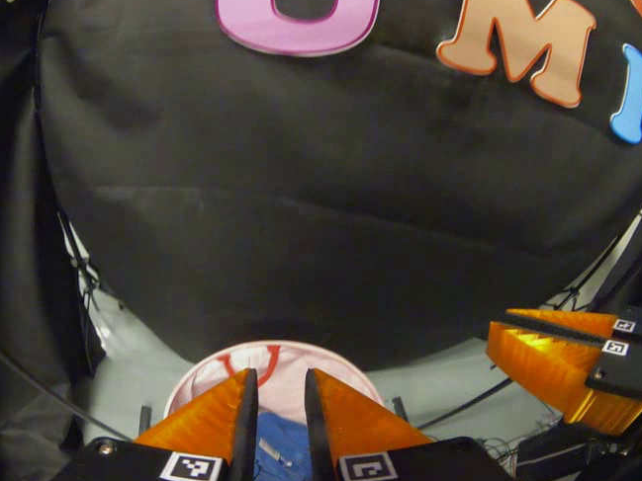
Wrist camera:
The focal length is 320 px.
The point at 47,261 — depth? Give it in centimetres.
Close to 45.3 cm.

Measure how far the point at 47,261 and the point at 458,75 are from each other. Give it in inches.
33.4 in

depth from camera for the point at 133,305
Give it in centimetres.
It's about 64.2 cm away.

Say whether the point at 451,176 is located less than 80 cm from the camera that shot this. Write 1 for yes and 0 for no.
1

